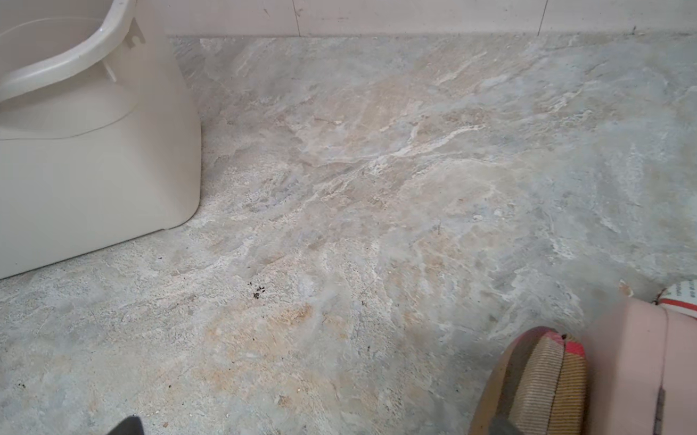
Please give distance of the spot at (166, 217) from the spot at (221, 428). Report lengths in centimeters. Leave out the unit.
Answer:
19.1
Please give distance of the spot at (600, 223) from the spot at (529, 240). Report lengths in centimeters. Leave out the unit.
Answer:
5.2
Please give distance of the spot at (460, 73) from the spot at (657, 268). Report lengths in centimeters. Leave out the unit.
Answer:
26.2
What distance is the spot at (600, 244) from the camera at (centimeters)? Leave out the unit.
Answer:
28.6
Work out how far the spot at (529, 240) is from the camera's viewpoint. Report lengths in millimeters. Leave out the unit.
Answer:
296
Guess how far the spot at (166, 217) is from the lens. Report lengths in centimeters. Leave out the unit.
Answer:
33.5
